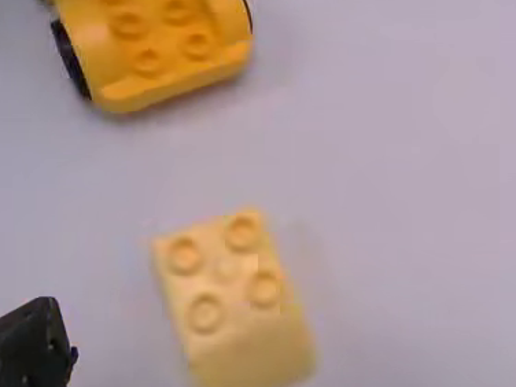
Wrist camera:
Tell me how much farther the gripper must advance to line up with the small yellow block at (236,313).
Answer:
3.4 centimeters
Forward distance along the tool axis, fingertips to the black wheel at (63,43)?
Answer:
8.9 centimeters
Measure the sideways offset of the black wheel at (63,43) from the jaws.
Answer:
Left 8.2 centimeters
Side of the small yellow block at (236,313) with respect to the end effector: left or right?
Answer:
Left
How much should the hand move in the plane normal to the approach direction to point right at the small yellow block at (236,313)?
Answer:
Left 2.4 centimeters, then down 3.1 centimeters
